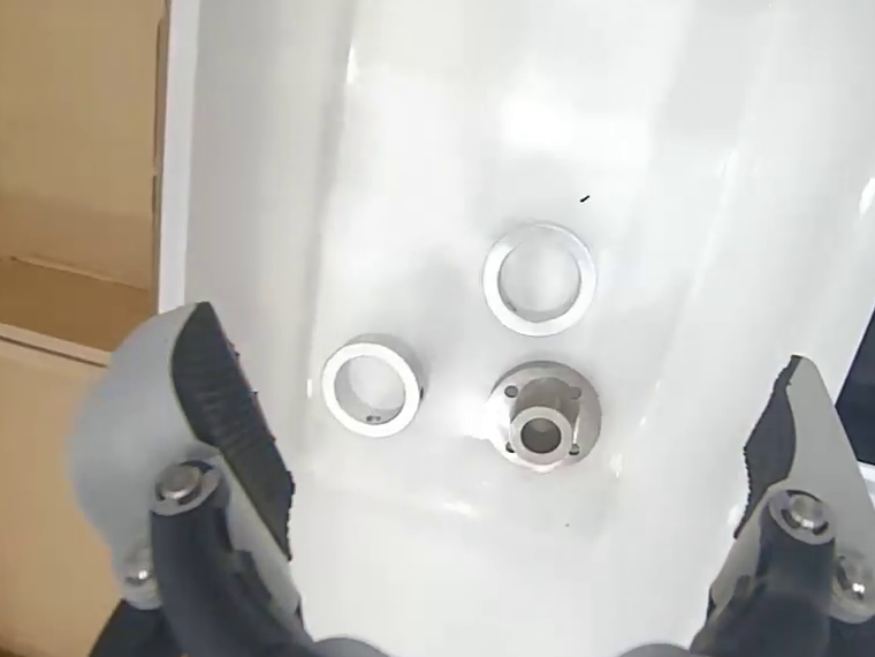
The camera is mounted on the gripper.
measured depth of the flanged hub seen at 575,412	25.4 cm
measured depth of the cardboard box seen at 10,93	26.0 cm
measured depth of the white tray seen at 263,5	23.3 cm
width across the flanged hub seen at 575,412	5.5 cm
